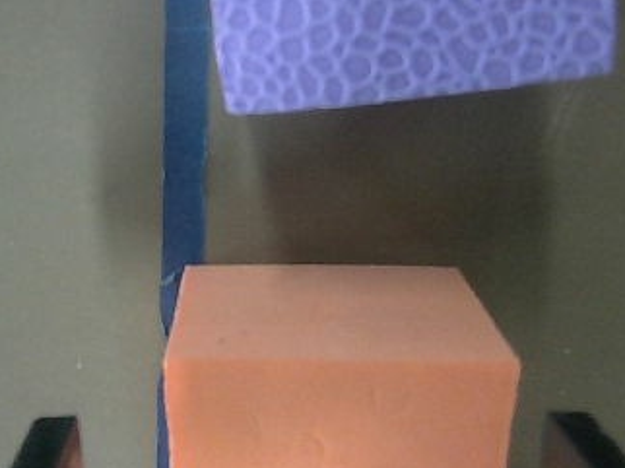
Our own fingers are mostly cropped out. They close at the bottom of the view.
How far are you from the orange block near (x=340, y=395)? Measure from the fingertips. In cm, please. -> 1.4
